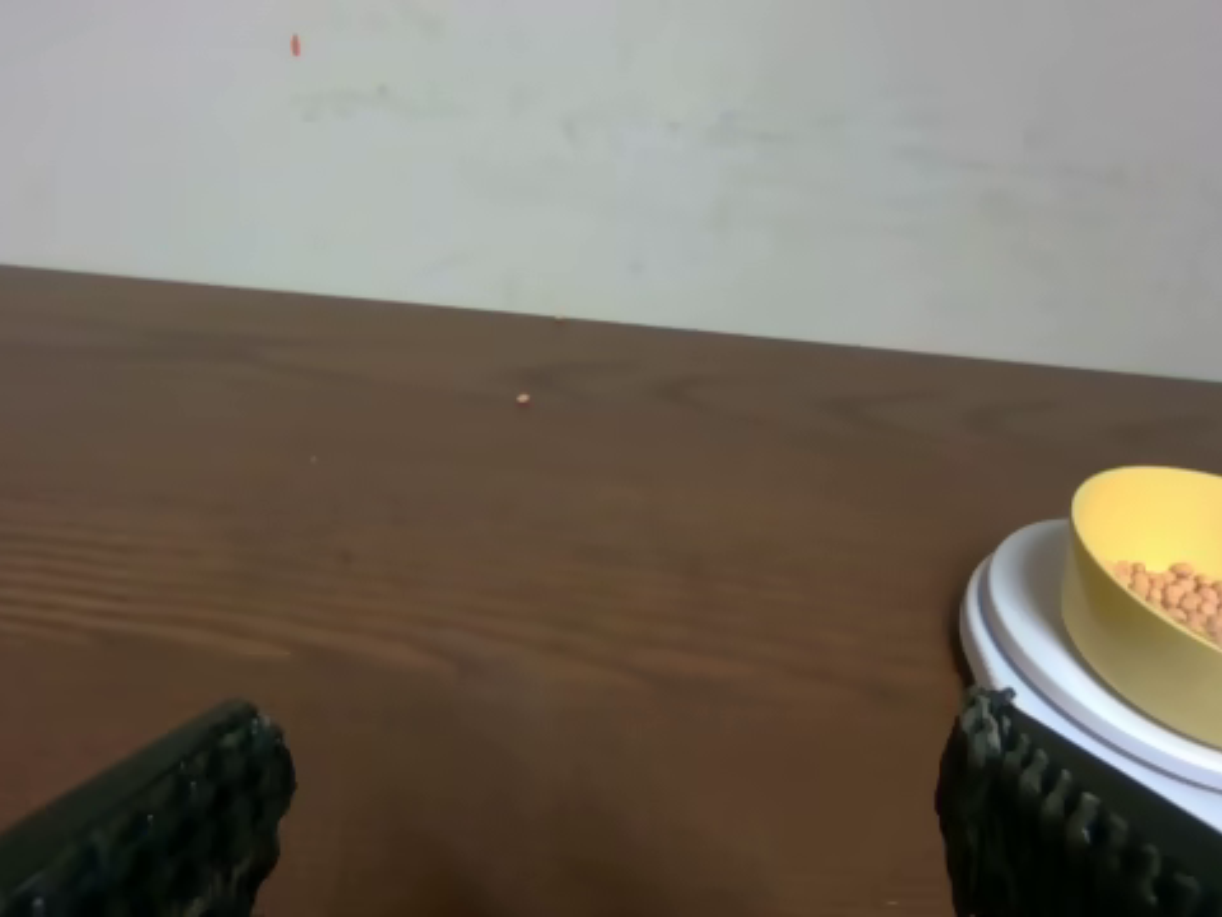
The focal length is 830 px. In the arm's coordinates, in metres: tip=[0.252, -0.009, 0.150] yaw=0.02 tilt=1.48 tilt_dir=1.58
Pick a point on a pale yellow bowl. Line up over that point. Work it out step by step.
Pale yellow bowl: at (1157, 518)
Going straight down, the gripper lands: below the image
Offset right in the image ≈ 0.230 m
Offset up in the image ≈ 0.211 m
Image right, in the arm's axes = (cos(yaw), sin(yaw)) = (cos(0.02), sin(0.02)) = (1.000, 0.020)
Image up, in the arm's axes = (-sin(yaw), cos(yaw)) = (-0.020, 1.000)
Move = offset right × image right + offset up × image up = 0.230 × (1.000, 0.020) + 0.211 × (-0.020, 1.000) = (0.226, 0.216) m
New position = tip + move = (0.252, -0.009) + (0.226, 0.216) = (0.478, 0.207) m
Length of the move = √(0.226² + 0.216²) = 0.313 m
Lined up before moving (within 0.02 m)? 0.313 ≥ 0.02, so no
